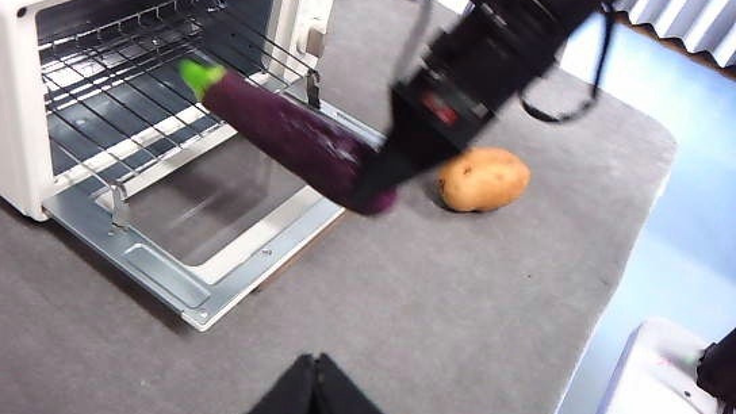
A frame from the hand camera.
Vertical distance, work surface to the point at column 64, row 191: 1.7 inches.
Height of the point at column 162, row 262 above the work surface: 1.9 inches.
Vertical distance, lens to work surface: 15.5 inches.
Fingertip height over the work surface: 11.2 inches.
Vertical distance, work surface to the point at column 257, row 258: 1.9 inches.
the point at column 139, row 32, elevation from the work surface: 1.7 inches.
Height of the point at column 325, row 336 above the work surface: 0.0 inches.
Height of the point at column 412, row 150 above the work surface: 7.3 inches.
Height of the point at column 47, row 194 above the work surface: 1.8 inches.
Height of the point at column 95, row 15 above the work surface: 2.2 inches.
